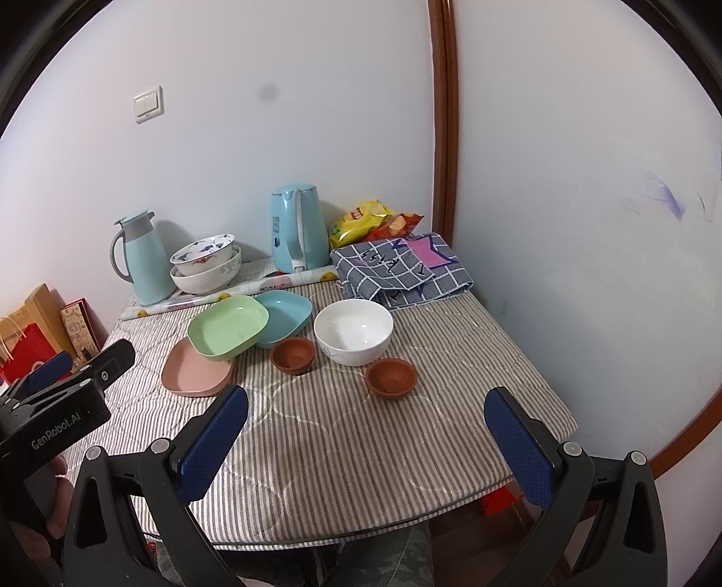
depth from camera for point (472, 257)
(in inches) About 29.3 inches.
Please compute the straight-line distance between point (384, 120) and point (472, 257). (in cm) About 45.8 centimetres.
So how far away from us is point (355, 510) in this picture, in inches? About 9.9 inches.
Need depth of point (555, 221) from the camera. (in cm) About 42.4 centimetres.
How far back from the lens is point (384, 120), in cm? About 63.2 centimetres.
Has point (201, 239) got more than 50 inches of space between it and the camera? No.
